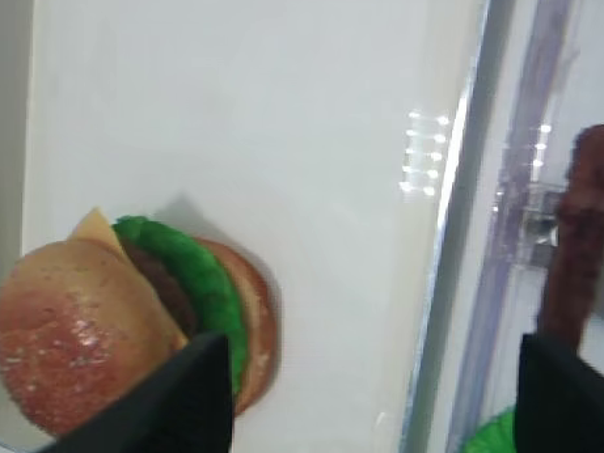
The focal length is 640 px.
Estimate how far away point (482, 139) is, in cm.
28.3
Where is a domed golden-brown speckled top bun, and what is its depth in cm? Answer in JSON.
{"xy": [84, 327], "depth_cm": 26.5}
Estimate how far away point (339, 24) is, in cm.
29.6
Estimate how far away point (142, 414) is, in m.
0.088
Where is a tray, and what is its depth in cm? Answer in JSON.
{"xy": [273, 108], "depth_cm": 31.2}
